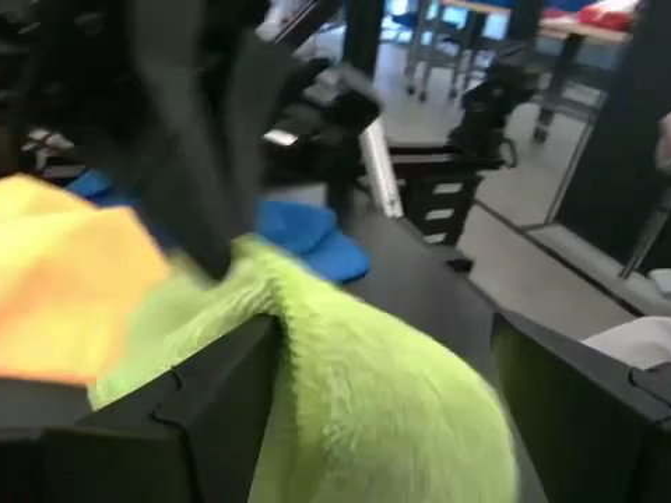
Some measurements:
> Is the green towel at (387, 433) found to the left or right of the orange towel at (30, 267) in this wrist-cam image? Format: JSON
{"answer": "right"}
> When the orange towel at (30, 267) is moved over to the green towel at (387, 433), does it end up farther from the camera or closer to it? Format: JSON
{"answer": "closer"}
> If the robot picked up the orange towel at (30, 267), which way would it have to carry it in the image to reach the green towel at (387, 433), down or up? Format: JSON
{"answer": "down"}
